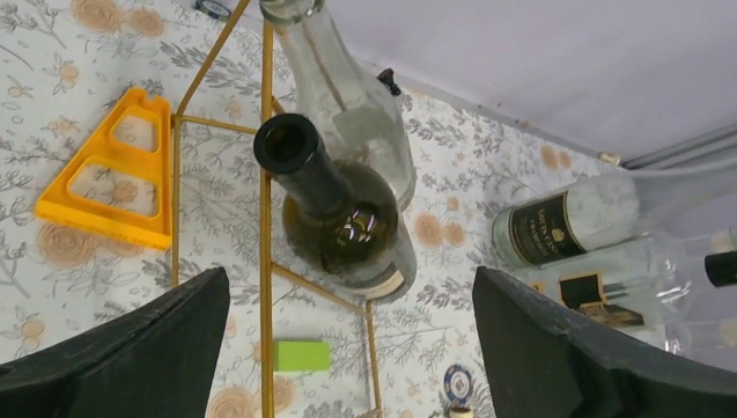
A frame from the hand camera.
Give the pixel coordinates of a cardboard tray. no cardboard tray in this image
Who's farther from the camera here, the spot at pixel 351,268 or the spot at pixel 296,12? spot at pixel 351,268
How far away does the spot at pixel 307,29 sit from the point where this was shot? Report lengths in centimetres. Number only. 24.3
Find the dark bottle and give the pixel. 343,218
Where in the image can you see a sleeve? not in view
